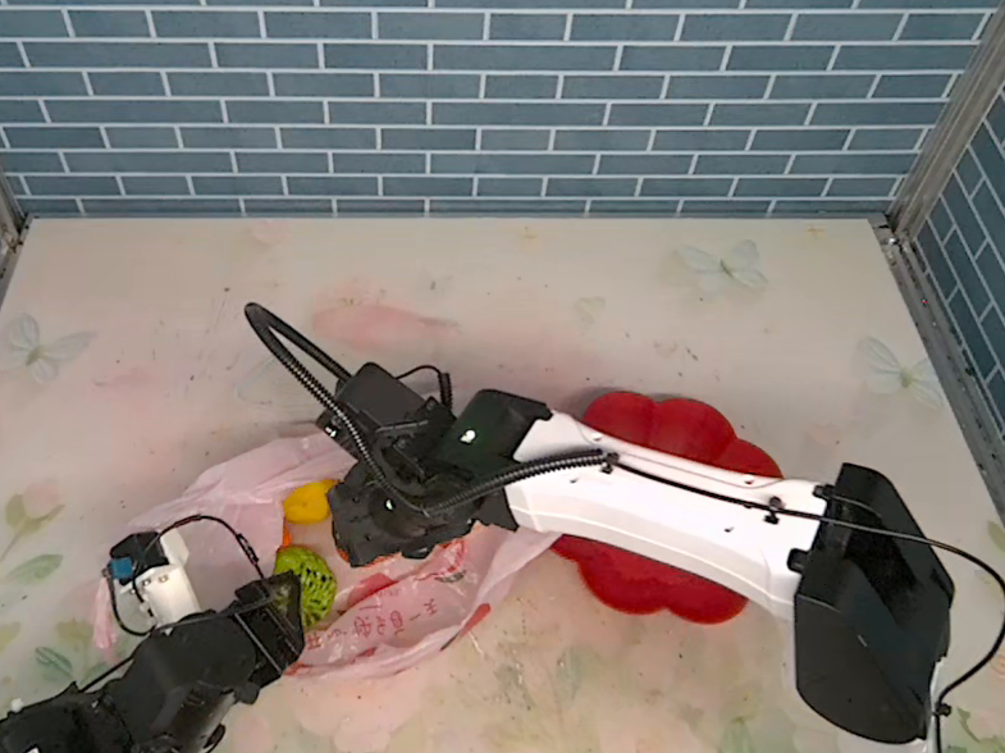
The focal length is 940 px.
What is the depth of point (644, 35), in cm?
106.2
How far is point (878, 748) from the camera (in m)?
0.517
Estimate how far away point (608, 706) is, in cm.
85.1
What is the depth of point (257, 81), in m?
1.111
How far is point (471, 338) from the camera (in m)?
1.131
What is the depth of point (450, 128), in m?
1.162
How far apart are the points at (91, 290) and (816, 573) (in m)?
0.927
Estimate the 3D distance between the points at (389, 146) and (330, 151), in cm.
7.5
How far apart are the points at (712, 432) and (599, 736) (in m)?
0.330
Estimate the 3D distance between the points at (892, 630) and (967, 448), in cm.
65.0
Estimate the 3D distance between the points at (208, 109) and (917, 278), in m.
0.940
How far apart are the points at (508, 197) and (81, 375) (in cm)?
57.3
